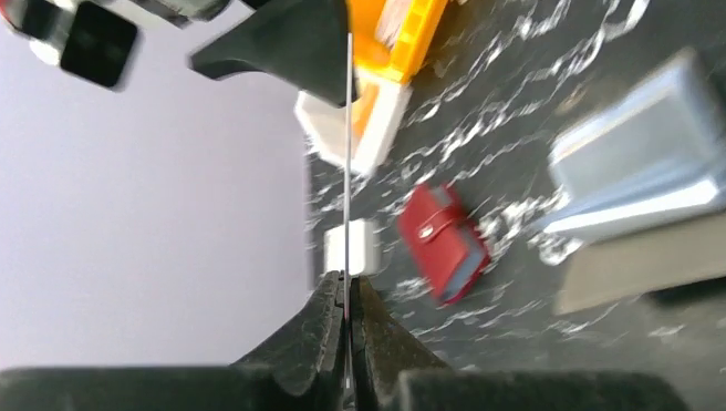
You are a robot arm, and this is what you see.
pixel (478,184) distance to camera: 457 mm.
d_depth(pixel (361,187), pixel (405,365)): 592 mm.
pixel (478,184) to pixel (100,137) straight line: 570 mm.
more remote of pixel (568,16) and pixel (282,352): Pixel (568,16).
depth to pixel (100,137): 711 mm.
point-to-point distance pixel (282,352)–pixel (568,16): 391 mm.
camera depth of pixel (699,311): 277 mm.
